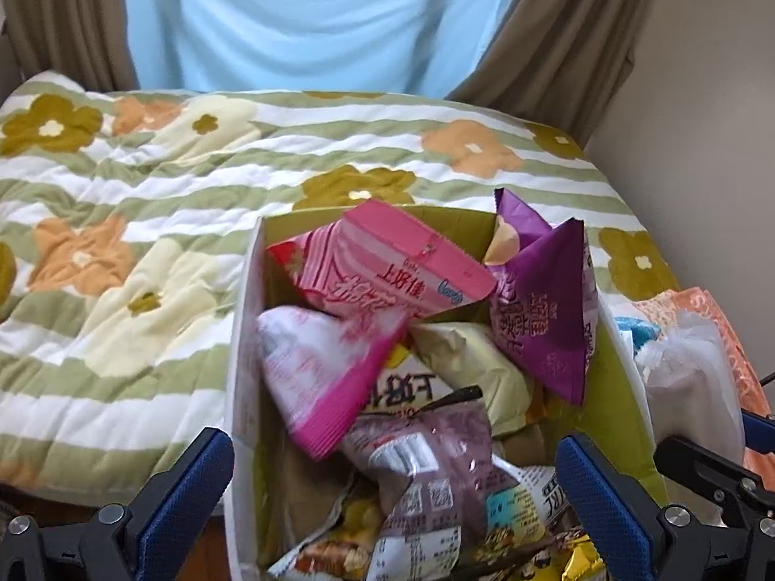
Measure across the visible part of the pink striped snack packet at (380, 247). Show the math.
Physical span ≈ 6.8 cm
Edge pixels: (380, 310), (381, 202)
Span in the image = √((381 − 380)² + (310 − 202)²) = 108 px
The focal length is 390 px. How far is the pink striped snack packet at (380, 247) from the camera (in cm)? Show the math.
Depth = focal length × physical span ÷ span in the image = 390 × 6.8 ÷ 108 = 24.6 cm
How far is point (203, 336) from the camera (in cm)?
54.5
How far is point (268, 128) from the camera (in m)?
0.875
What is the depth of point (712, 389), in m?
0.127
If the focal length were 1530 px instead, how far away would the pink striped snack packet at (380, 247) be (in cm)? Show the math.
Depth = focal length × physical span ÷ span in the image = 1530 × 6.8 ÷ 108 = 96.3 cm
